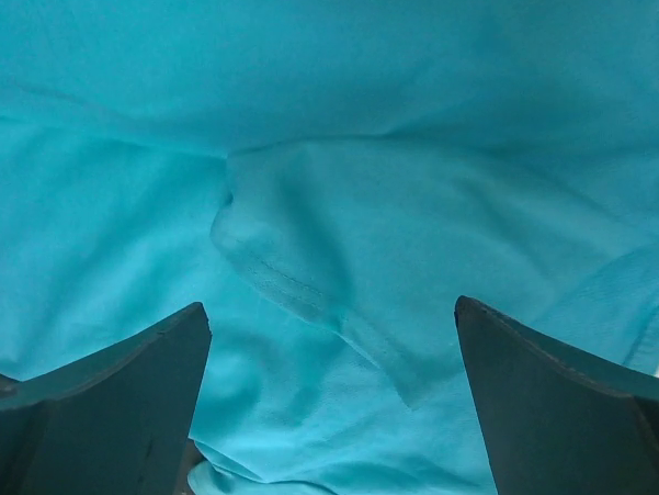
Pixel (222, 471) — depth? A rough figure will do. 31 cm
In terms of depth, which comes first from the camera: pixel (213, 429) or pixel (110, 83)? Pixel (110, 83)
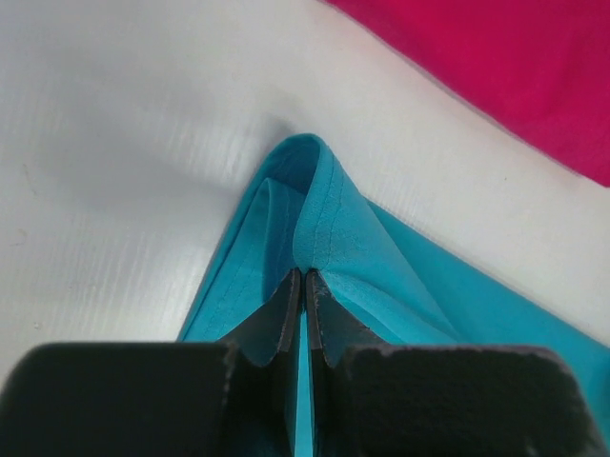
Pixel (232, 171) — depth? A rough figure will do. 19 cm
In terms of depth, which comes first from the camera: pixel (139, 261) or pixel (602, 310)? Pixel (139, 261)
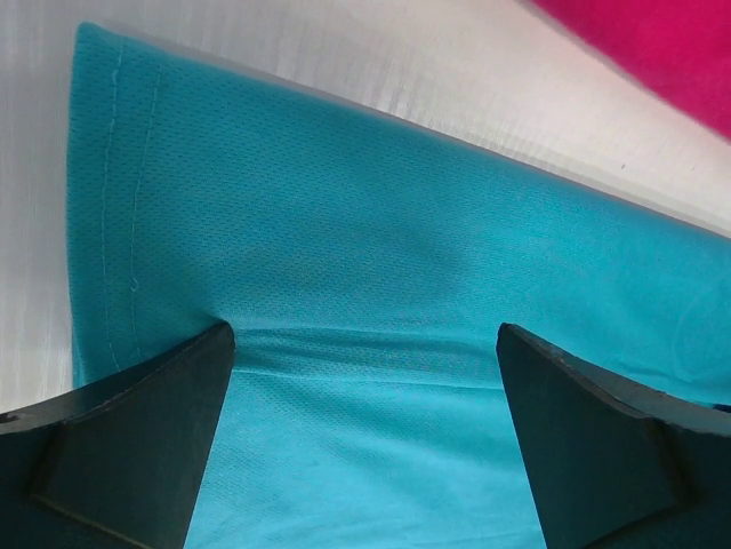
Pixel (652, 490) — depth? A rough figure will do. 7 cm
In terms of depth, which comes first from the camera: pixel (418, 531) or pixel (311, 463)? Pixel (311, 463)
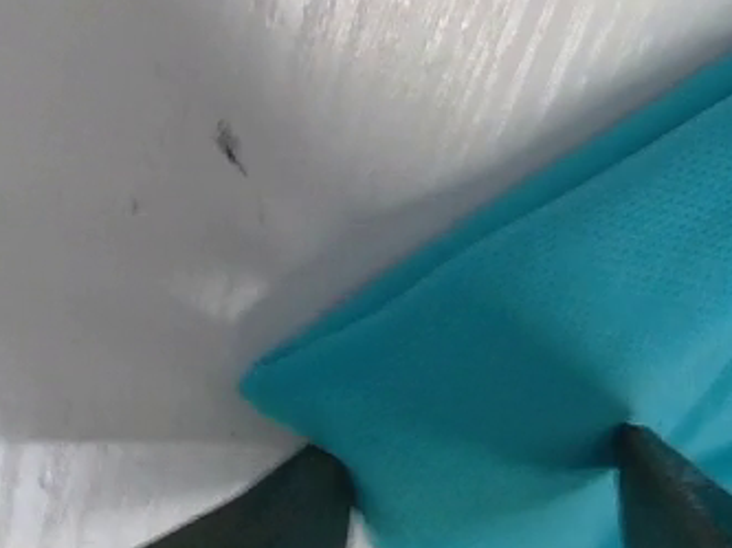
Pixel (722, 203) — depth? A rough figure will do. 13 cm
